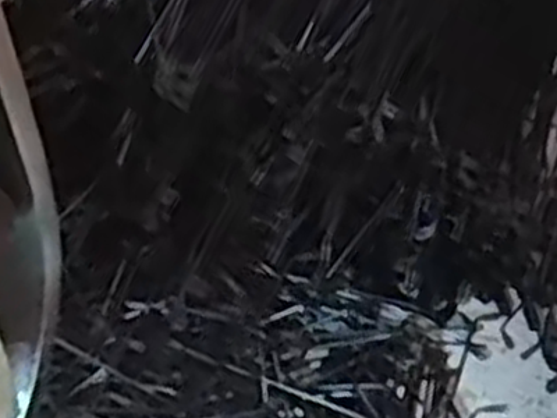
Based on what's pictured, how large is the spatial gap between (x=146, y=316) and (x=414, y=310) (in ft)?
0.354

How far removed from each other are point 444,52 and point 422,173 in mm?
90

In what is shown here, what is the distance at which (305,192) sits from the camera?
1.410 feet

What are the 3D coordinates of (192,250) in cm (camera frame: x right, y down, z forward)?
(-3.3, 1.6, 41.3)

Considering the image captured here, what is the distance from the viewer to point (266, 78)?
45.7 centimetres

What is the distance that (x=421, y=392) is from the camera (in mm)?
395

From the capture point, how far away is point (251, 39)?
0.470 metres

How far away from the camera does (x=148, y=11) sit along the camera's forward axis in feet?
1.598

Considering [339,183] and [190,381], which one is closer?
[190,381]

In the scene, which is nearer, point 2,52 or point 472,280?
point 2,52

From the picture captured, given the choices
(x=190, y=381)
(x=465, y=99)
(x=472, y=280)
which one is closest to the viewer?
(x=190, y=381)

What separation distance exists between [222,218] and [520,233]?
0.410 ft

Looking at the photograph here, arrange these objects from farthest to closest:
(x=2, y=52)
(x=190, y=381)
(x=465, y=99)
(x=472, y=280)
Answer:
(x=465, y=99) > (x=472, y=280) > (x=190, y=381) > (x=2, y=52)

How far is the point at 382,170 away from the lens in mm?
433

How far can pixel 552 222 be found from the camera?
0.453 m

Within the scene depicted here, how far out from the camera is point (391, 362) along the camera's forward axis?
407mm

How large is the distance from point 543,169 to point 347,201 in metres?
0.110

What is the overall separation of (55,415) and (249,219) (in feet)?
0.364

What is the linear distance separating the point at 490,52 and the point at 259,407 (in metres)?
0.239

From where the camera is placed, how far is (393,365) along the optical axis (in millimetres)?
406

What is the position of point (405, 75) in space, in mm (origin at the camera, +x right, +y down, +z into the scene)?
(58, -61, 473)

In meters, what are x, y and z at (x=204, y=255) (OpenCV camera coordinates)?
(-0.029, 0.018, 0.413)

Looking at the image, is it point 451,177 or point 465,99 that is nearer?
point 451,177
